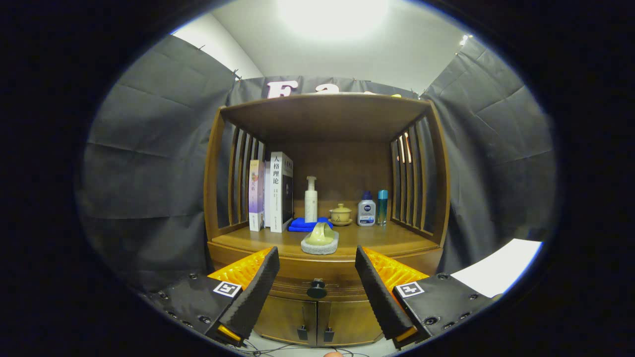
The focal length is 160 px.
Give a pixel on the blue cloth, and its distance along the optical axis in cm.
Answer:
(308, 224), 47.4 cm

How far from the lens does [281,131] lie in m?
0.512

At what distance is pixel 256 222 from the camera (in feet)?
1.422

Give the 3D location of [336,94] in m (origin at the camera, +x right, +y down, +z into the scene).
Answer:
(0.034, -0.230, 0.306)

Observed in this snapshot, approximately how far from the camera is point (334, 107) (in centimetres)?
36.1

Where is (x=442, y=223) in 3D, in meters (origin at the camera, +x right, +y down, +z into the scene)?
(0.261, 0.095, 0.271)

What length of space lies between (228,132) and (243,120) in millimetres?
614

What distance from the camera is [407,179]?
0.467m

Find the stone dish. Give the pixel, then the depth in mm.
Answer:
[319, 243], 296 mm

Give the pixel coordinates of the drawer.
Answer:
(317, 287)

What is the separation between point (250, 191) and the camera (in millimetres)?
439

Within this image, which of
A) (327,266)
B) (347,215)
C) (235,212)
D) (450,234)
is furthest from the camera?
(450,234)

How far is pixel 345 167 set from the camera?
25.12 inches

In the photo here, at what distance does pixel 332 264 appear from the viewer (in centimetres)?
26.7

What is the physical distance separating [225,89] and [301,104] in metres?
1.142

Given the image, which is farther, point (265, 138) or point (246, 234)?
point (265, 138)

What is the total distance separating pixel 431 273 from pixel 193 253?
41.25 inches

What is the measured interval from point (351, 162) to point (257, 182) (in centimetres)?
37.4

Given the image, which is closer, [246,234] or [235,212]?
[246,234]

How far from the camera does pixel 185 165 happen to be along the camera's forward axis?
0.667 metres
